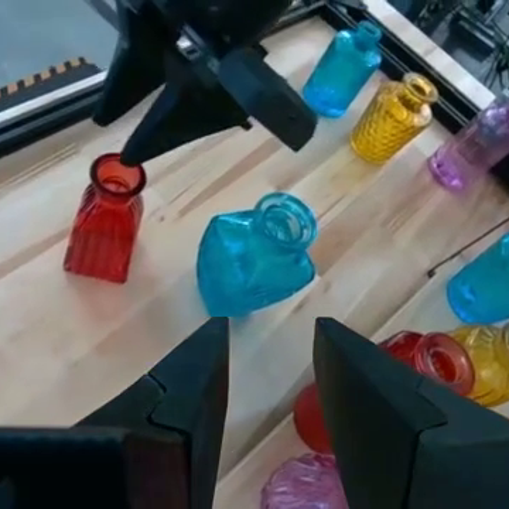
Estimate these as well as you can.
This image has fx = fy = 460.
**Question:** In the camera image, does the red vase seen at (105, 219) fail to be on the gripper's right? Format: JSON
**Answer:** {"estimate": "yes"}

**Question:** Wedging a spacer between the cyan vase seen at (256, 255) and the red vase seen at (105, 219), should it be placed just right or left of the cyan vase seen at (256, 255) in the image? Format: JSON
**Answer:** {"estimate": "left"}

